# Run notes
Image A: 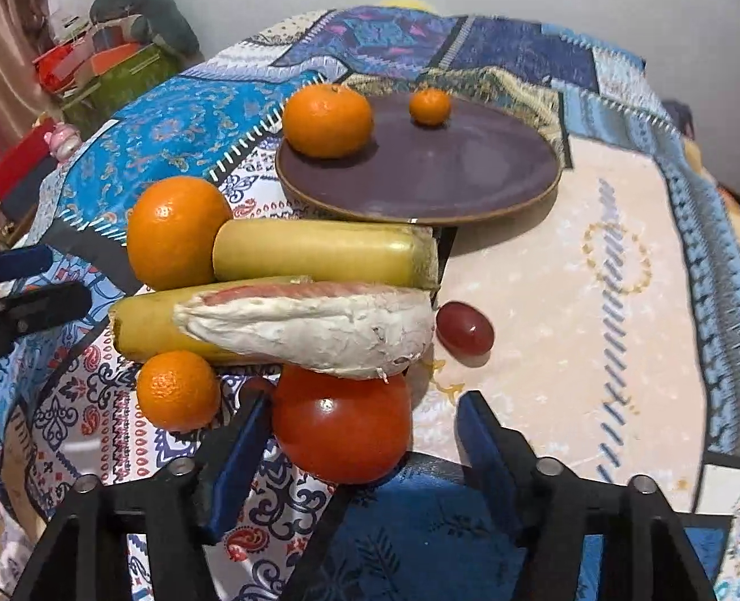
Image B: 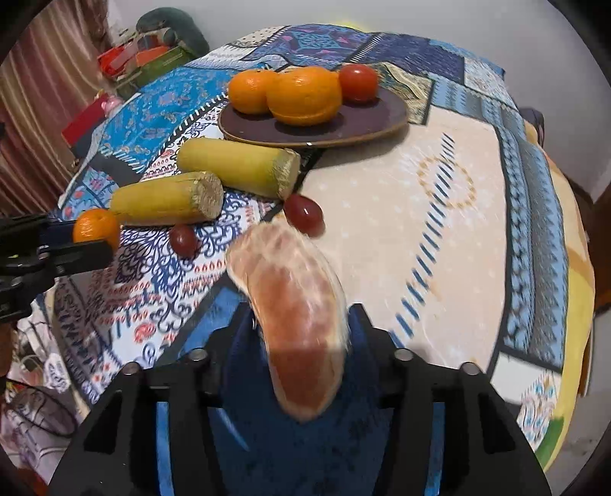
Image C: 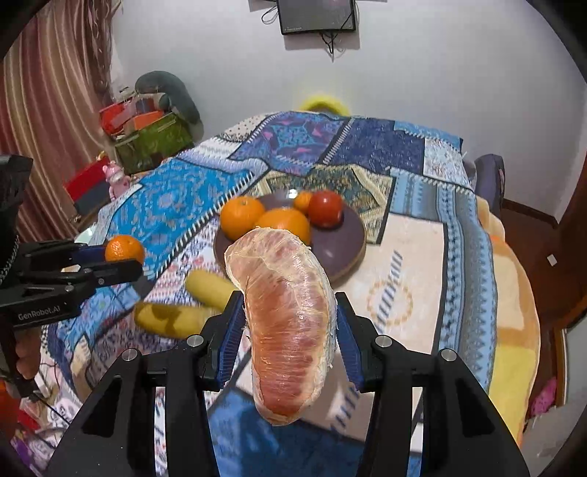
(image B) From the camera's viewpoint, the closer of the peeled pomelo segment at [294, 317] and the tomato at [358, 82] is the peeled pomelo segment.
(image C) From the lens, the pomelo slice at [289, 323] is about 9.6 centimeters away.
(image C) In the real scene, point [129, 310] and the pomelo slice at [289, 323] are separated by 25.5 centimeters, point to point.
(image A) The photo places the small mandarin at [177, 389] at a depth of 11.7 centimeters.
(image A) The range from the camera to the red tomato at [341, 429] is 9.8 centimeters.
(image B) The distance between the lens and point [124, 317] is 12.0 centimeters.
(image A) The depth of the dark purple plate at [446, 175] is 21.5 centimeters.
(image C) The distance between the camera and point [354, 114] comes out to 112.5 centimeters.
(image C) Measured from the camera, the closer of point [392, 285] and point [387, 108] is point [392, 285].
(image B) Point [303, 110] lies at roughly 16.6 centimeters from the camera.
